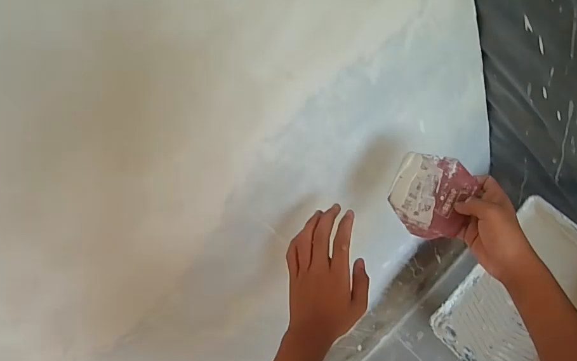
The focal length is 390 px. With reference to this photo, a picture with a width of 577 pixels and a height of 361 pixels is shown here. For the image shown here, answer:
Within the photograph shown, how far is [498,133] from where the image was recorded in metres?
0.750

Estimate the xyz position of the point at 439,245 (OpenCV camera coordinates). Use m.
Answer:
(0.413, 0.171, 0.998)

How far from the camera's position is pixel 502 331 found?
0.656m

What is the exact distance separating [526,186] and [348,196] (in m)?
0.537

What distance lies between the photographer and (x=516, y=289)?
1.150ft

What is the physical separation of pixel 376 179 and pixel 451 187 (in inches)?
6.57

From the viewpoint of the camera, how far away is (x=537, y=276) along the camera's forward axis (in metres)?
0.329

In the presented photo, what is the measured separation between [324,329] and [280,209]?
15.7 cm

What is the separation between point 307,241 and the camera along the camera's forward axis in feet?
1.436

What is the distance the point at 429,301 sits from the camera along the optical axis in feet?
3.954

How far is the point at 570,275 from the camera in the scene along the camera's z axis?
0.659 meters

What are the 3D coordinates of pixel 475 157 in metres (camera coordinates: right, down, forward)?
(0.406, -0.057, 0.781)

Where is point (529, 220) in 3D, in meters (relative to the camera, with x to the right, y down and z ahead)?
(0.510, 0.072, 0.710)

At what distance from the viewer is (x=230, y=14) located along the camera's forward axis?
0.297m

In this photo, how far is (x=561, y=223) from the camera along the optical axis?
660 mm

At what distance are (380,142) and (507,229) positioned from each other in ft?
0.752
